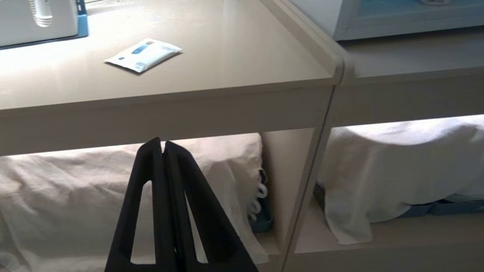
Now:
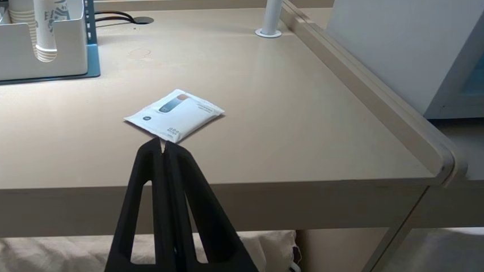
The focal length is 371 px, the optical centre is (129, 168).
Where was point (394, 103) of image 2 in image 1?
[312, 31]
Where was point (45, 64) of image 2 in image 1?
[44, 29]
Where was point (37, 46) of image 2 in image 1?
[36, 14]
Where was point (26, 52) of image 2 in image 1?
[28, 20]
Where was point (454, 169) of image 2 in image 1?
[345, 69]
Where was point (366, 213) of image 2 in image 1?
[291, 114]
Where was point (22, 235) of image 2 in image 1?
[32, 150]
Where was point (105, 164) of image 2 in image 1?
[88, 88]
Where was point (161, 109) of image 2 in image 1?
[133, 52]
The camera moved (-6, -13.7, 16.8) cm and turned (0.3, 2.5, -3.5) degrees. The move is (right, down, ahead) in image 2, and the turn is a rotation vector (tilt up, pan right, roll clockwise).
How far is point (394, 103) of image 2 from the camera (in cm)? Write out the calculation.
Same point in image 1: (312, 31)
Lens distortion: small
Without the rotation = (312, 31) rotated by (-0.3, -2.5, 3.5) degrees = (300, 47)
Disparity in x = 300 - 394 = -94 px
Pixels from centre = 300 - 129 = 171 px
Depth = (focal length * move right - pixels from centre * move ahead) / disparity = (371 * (-6) - 171 * 16.8) / (-94) = (-2226 - 2872.8) / (-94) = -5098.8 / (-94) = 54.2 cm
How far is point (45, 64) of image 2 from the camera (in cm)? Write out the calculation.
Same point in image 1: (44, 29)
Lens distortion: small
Without the rotation = (44, 29) rotated by (-0.3, -2.5, 3.5) degrees = (36, 24)
Disparity in y = 24 - 64 = -40 px
Pixels from centre = 24 - 168 = -144 px
Depth = (focal length * move down - pixels from centre * move ahead) / disparity = (371 * (-13.7) - (-144) * 16.8) / (-40) = (-5082.7 - (-2419.2)) / (-40) = -2663.5 / (-40) = 66.6 cm
